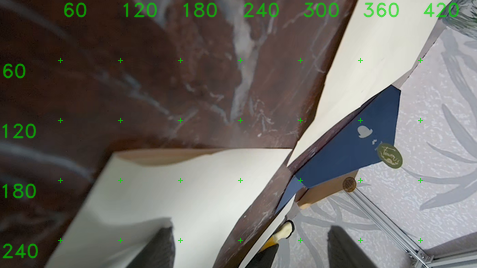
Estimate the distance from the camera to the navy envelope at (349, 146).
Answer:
0.266 metres.
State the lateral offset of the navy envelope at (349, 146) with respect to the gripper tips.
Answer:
0.116 metres right.
